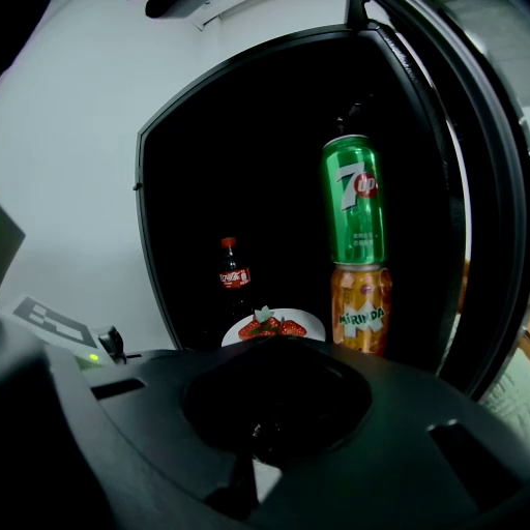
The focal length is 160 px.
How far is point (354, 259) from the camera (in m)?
0.11
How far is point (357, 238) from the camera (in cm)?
10.8
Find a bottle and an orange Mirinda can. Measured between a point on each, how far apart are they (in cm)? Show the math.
Bottle: pixel (234, 273), depth ≈ 25.3 cm
Orange Mirinda can: pixel (360, 288), depth ≈ 11.4 cm
Gap in the image plane ≈ 14.3 cm
Depth gap = 25.3 - 11.4 = 13.9 cm
Straight-line distance = sqrt(gap in the image plane^2 + depth gap^2) = sqrt(14.3^2 + 13.9^2) = 19.9 cm
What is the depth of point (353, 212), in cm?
10.5
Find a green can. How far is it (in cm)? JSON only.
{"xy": [349, 168], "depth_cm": 9.8}
